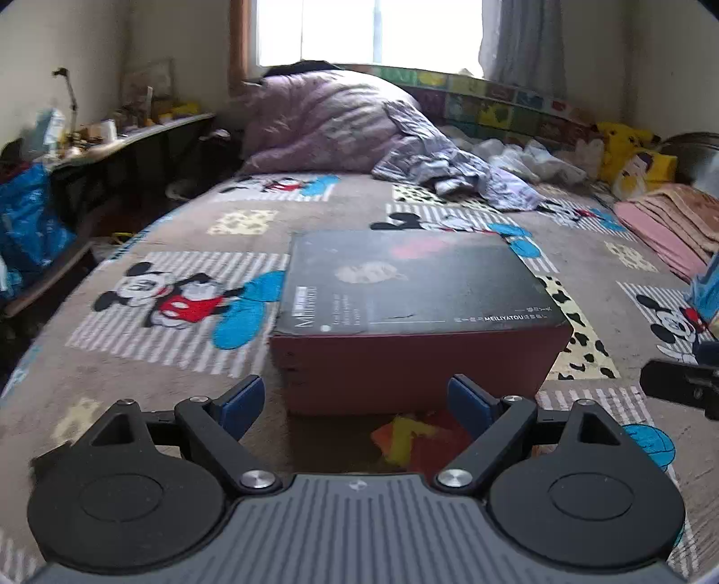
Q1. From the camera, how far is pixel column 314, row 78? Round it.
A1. The depth of pixel column 314, row 78 is 109 cm.

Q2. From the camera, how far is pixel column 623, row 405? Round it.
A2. The depth of pixel column 623, row 405 is 31 cm.

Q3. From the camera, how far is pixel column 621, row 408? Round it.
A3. The depth of pixel column 621, row 408 is 31 cm.

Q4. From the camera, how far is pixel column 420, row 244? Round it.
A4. The depth of pixel column 420, row 244 is 40 cm.

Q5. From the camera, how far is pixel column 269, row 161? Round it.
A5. The depth of pixel column 269, row 161 is 105 cm.

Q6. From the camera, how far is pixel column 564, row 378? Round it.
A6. The depth of pixel column 564, row 378 is 36 cm.

